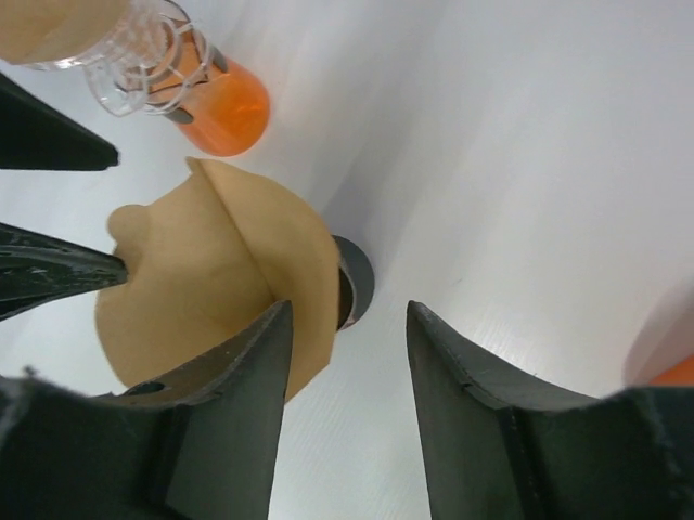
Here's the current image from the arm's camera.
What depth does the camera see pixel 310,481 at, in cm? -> 39.6 cm
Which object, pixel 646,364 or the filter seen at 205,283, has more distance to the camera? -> Pixel 646,364
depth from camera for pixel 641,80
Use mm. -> 360 mm
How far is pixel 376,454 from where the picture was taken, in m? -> 0.387 m
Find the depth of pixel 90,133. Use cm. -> 19.4 cm
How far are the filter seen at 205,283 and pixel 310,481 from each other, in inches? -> 11.2 in
